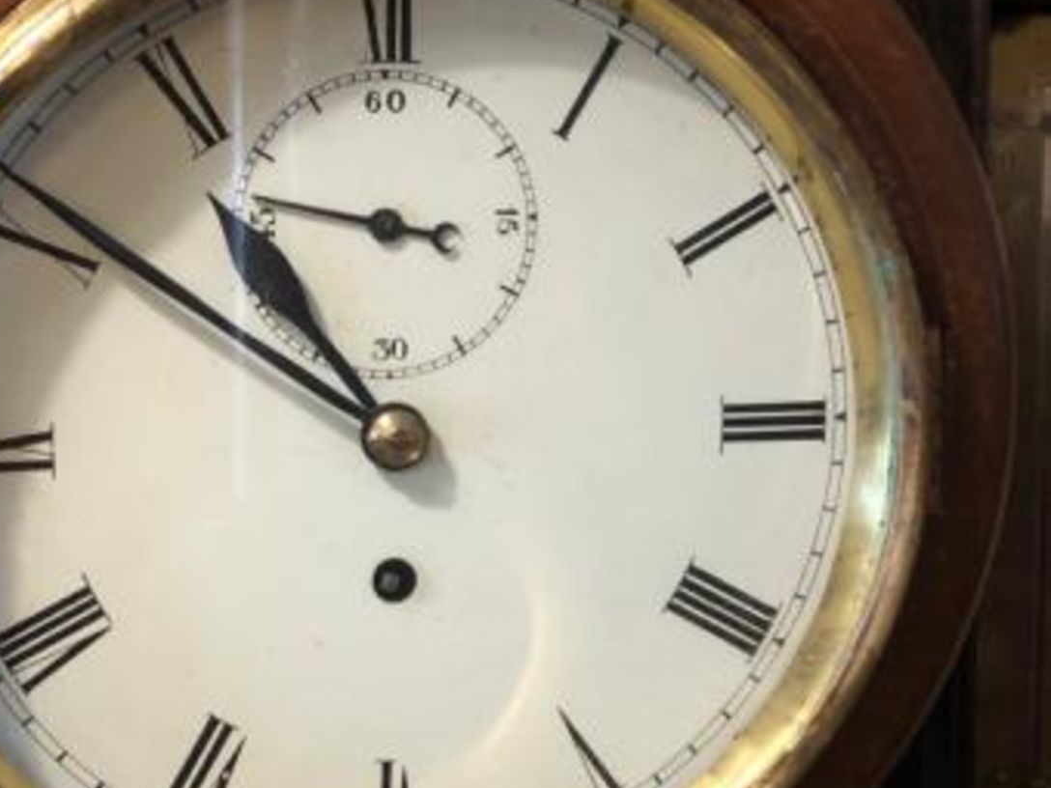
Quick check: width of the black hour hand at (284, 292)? 1.0 centimetres
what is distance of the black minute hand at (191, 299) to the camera 64.9 centimetres
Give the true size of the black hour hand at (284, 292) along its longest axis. 6.1 centimetres
